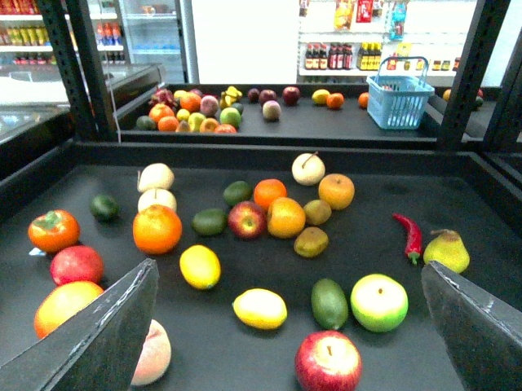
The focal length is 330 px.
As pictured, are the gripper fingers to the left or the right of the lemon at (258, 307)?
right

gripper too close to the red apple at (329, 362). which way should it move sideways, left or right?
left

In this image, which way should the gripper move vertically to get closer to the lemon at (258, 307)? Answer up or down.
down

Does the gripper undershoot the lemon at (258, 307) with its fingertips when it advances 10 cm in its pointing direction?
Yes.

